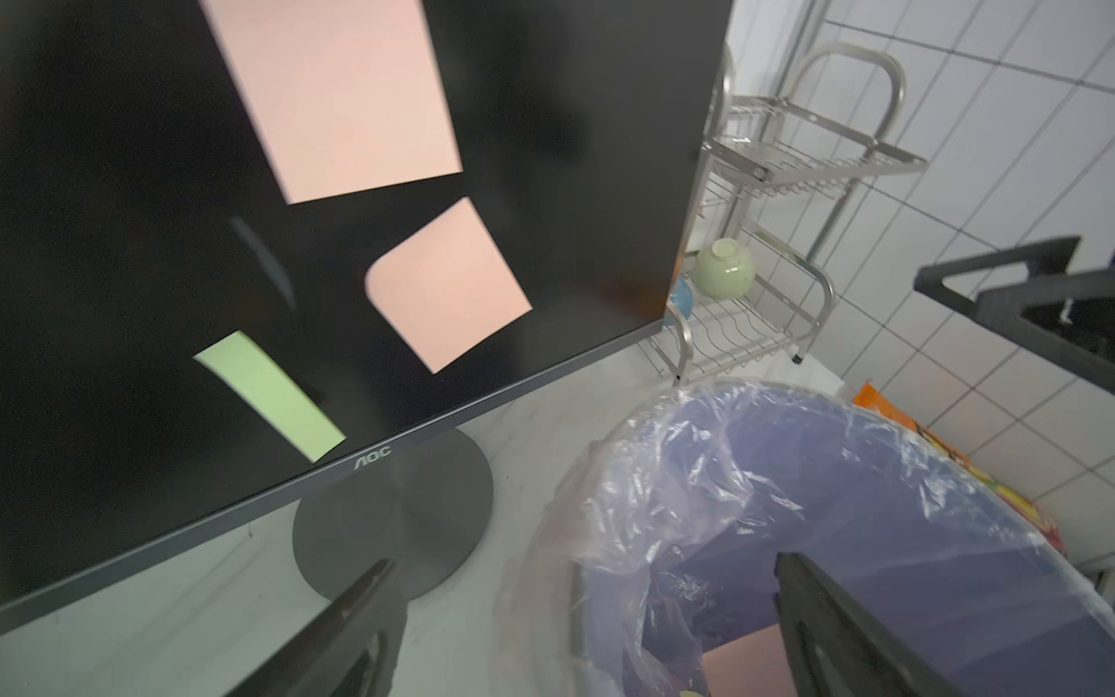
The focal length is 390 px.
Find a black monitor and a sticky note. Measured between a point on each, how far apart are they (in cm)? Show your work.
Black monitor: at (145, 460), depth ≈ 18.8 cm
Sticky note: at (234, 356), depth ≈ 19.0 cm
Difference in the image plane ≈ 6.3 cm
Depth difference = 19.0 − 18.8 = 0.2 cm
Distance = √(difference in the image plane² + depth difference²) = √(6.3² + 0.2²) = 6.3 cm
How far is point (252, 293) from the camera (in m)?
0.183
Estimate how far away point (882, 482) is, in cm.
22.8
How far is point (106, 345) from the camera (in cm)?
16.0
